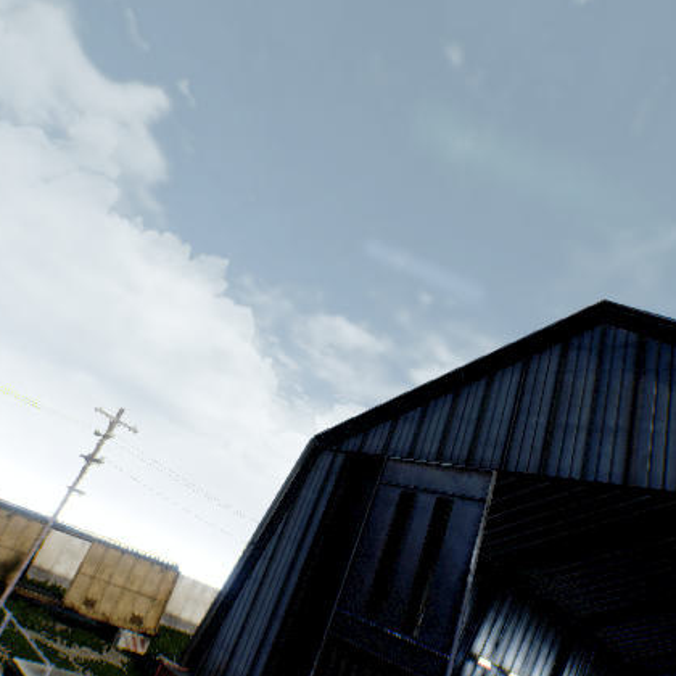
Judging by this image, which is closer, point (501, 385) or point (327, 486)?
point (501, 385)

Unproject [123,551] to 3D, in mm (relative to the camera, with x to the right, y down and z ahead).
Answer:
(-11998, 11922, 29271)

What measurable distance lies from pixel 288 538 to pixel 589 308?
47.5 ft

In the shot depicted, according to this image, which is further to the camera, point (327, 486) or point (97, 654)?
point (97, 654)

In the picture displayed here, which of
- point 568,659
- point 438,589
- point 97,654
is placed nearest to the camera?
point 438,589

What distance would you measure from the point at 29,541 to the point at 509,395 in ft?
85.1

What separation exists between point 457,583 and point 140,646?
21.4 m

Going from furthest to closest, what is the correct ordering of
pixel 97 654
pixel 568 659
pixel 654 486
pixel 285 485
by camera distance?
pixel 568 659
pixel 97 654
pixel 285 485
pixel 654 486

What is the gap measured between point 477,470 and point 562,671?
31.8 m

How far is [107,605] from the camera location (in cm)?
2815

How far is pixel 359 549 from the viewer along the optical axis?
729 inches

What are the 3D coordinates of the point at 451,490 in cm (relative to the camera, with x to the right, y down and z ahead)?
(382, 510, 1751)

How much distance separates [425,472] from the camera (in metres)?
18.6

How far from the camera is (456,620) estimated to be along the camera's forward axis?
1503 cm

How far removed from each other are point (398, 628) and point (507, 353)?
998 centimetres

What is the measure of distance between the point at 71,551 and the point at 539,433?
1323 inches

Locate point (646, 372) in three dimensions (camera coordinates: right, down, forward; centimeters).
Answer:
(938, 106, 1574)

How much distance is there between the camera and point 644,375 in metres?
15.7

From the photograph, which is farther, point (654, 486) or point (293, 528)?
point (293, 528)

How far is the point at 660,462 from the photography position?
46.3ft

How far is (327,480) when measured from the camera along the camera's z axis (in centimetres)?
2169

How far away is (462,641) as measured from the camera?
104ft

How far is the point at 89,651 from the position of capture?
24.7 meters
